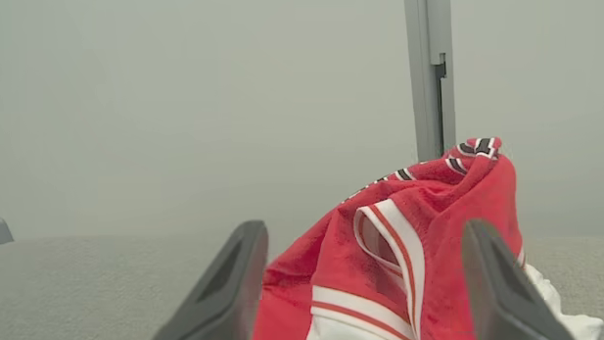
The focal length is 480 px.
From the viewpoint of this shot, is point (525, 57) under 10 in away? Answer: no
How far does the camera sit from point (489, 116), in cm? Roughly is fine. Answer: About 66 cm.
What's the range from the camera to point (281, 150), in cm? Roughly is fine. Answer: 83 cm from the camera.
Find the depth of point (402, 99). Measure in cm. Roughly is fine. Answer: Approximately 72 cm.
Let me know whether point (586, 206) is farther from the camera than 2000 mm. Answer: no
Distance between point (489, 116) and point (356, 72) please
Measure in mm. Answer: 209 mm
